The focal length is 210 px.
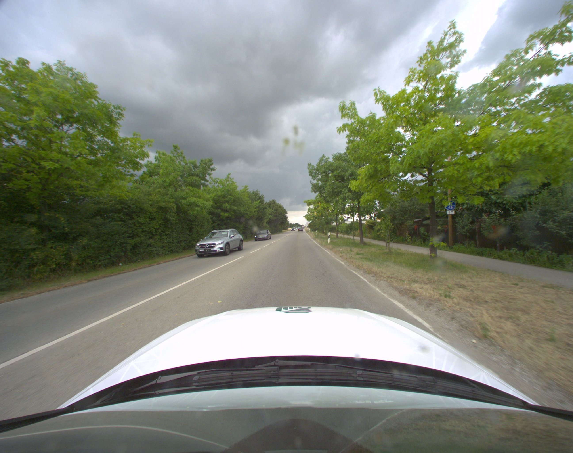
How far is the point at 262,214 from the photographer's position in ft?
142

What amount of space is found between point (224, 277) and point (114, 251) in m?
7.89

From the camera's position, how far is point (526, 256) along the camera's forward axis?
8.87 m

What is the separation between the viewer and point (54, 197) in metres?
9.38

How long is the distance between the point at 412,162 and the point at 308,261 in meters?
5.40

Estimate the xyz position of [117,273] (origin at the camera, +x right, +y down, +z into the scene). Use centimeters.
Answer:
(-689, 190, 855)

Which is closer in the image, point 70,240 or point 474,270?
point 474,270

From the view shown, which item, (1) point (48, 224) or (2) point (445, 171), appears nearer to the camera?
(2) point (445, 171)

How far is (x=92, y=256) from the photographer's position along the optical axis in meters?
9.75

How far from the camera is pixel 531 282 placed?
5370mm

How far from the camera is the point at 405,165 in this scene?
5.49 metres

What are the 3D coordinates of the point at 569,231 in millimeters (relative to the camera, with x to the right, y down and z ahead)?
(9821, 205, 7540)

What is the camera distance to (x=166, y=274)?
7.43 m

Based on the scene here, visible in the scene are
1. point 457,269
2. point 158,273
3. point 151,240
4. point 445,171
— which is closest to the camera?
point 445,171

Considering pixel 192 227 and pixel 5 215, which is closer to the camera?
pixel 5 215

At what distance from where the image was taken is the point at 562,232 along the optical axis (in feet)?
25.0

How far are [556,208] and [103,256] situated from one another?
66.7ft

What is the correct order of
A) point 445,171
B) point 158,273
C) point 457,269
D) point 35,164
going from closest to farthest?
1. point 445,171
2. point 457,269
3. point 158,273
4. point 35,164

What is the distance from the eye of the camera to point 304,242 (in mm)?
21446

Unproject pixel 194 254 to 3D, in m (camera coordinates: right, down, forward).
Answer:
(-6.26, 1.90, 13.95)

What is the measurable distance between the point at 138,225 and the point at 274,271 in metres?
9.99

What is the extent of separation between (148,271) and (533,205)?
17.5 meters

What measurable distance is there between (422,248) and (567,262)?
752 cm
